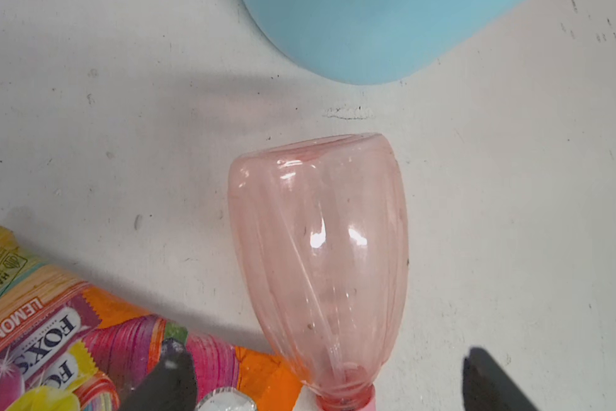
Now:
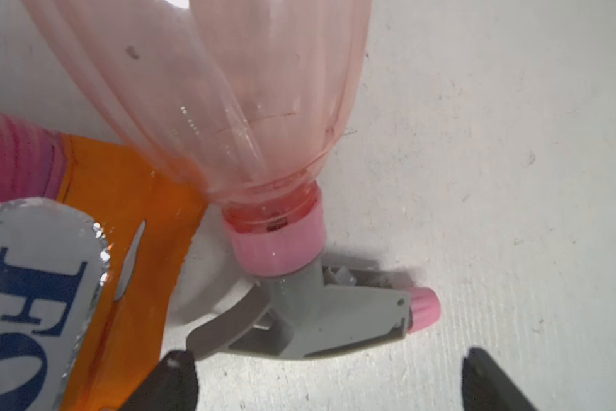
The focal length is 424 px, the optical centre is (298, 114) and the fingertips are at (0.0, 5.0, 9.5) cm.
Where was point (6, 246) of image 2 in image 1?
out of view
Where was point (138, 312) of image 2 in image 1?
out of view
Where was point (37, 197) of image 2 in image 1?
[229, 387]
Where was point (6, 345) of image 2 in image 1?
out of view
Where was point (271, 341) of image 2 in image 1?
out of view
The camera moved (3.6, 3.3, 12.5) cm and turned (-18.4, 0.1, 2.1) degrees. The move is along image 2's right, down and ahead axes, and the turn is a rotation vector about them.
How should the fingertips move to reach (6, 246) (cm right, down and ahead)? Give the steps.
Same point in image 1: out of view, so can't triangulate
Depth by eye: about 10.7 cm
Right of the camera: about -7.4 cm
Down from the camera: about 3.1 cm
From the fingertips = (right, down, depth) - fingertips = (-7.4, 3.1, 10.7) - (0.0, 5.0, 9.5) = (-7.4, -1.9, 1.2) cm
Between the fingers? no
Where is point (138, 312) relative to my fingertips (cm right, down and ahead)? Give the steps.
Same point in image 1: out of view, so can't triangulate
Depth by eye: about 12.8 cm
Right of the camera: about -4.9 cm
Down from the camera: about 5.6 cm
From the fingertips = (right, down, depth) - fingertips = (-4.9, 5.6, 12.8) - (0.0, 5.0, 9.5) = (-4.9, 0.6, 3.3) cm
Between the fingers? no
